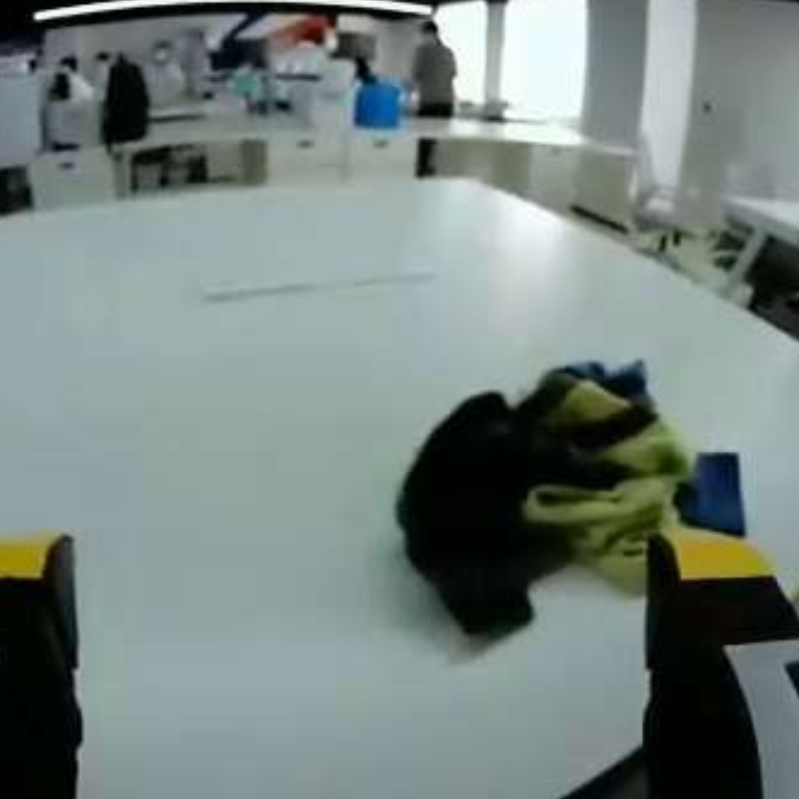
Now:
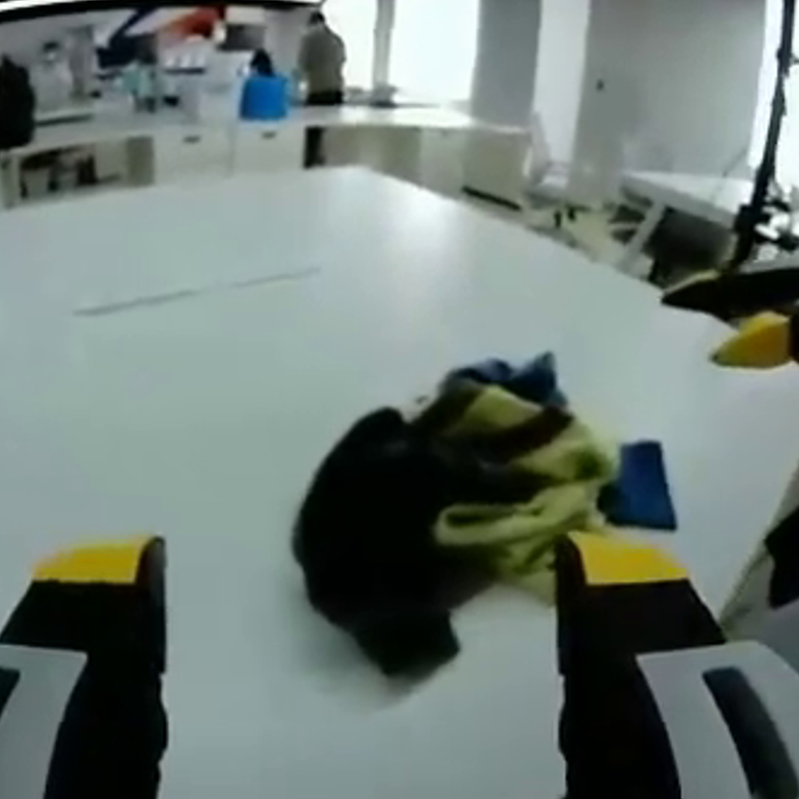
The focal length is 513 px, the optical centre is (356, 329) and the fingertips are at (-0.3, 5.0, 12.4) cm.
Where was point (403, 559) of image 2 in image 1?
[493, 531]
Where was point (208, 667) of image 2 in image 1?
[301, 617]
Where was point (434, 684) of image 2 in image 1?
[509, 647]
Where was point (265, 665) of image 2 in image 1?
[356, 620]
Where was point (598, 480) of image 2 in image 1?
[675, 476]
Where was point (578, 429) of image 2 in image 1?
[661, 427]
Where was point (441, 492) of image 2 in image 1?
[533, 473]
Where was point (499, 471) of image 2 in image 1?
[587, 459]
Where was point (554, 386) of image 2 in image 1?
[643, 389]
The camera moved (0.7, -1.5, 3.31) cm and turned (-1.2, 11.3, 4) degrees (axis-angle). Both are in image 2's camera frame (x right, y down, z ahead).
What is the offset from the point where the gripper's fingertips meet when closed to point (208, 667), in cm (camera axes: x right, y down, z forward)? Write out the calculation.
In image 1: (301, 617)
Lens distortion: too large to triangulate
Estimated depth ~ 20.6 cm
Right of the camera ~ -7.3 cm
Down from the camera ~ 16.8 cm
Offset = (right, down, depth) - fingertips = (-7.3, 16.8, 20.6) - (-0.3, 5.0, 12.4) = (-7.0, 11.8, 8.2) cm
Would closing now pinch that exact spot? no
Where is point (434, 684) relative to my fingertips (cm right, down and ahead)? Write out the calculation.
In image 1: (509, 647)
Lens distortion: too large to triangulate
Estimated depth ~ 20.4 cm
Right of the camera ~ 3.8 cm
Down from the camera ~ 17.3 cm
Offset = (right, down, depth) - fingertips = (3.8, 17.3, 20.4) - (-0.3, 5.0, 12.4) = (4.1, 12.3, 8.0) cm
Would closing now pinch that exact spot? no
